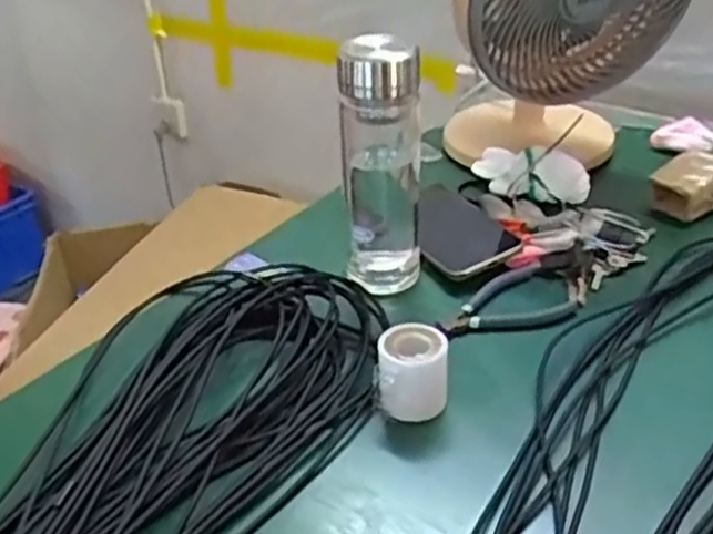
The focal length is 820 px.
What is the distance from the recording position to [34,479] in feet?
1.720

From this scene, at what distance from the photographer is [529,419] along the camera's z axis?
0.563m

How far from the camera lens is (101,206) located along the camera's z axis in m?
1.964

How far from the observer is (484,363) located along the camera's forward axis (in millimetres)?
613

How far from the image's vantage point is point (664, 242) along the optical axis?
2.483 ft

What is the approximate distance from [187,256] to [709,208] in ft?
3.280

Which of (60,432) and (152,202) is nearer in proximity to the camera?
(60,432)

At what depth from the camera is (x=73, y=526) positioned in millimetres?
474

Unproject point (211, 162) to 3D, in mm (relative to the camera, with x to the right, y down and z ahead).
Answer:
(-295, -213, 1668)

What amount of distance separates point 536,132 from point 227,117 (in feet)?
2.625

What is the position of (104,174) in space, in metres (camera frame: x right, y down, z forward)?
(-0.583, -0.214, 1.899)

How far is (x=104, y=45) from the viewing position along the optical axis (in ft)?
5.500

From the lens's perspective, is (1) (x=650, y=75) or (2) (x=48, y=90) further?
(2) (x=48, y=90)

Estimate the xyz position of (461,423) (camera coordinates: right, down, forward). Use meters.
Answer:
(0.073, 0.109, 0.570)

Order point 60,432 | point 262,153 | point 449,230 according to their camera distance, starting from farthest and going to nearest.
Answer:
point 262,153 > point 449,230 > point 60,432

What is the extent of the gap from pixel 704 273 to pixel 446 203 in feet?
0.769

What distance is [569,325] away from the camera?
0.650 metres

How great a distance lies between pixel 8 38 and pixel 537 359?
5.274 feet

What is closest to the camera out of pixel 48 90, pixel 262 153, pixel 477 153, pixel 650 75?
pixel 477 153

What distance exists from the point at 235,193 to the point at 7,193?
805mm

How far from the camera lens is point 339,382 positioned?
1.965 ft

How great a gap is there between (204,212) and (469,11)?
0.924 metres

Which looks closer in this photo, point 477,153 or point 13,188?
point 477,153
